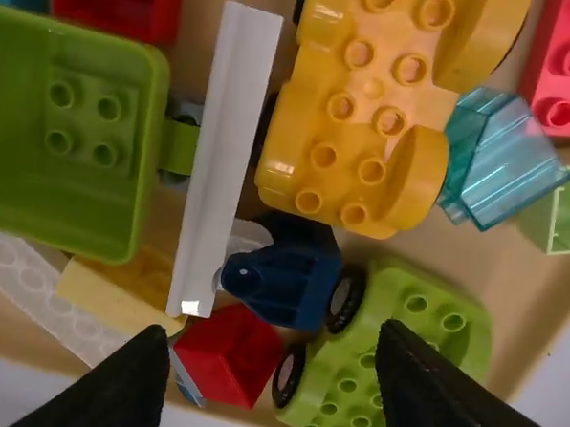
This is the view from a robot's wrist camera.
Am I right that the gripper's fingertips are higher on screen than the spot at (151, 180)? no
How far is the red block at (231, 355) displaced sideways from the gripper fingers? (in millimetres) left: 18 mm
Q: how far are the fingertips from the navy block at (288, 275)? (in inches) approximately 1.4 in
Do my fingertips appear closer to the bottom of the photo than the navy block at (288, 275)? yes
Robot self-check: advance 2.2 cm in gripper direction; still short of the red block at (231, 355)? yes
